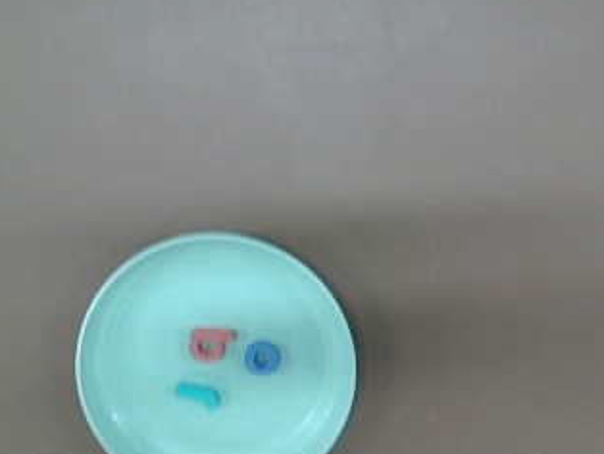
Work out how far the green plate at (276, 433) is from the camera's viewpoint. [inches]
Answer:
~22.0 in.
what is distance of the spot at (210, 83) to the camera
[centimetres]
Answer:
~52.8 cm.
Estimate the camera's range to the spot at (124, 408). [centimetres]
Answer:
~55.8 cm.
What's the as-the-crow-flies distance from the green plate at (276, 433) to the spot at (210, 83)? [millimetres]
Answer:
~260 mm.
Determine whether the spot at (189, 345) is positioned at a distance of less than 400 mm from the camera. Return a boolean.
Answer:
False
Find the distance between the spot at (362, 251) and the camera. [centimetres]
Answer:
~54.5 cm.
